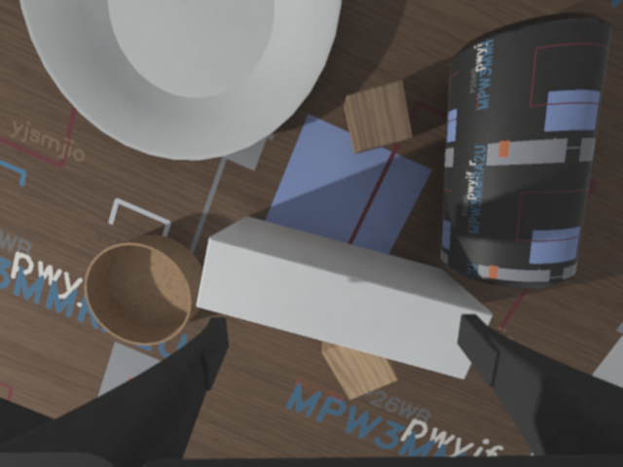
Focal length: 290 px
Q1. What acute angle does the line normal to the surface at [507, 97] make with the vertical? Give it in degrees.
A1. 36

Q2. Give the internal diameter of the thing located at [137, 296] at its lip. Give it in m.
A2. 0.073

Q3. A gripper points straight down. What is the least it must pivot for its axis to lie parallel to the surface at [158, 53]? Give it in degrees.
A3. 90

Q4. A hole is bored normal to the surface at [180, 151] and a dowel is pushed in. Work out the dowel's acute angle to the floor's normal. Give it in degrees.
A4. 25

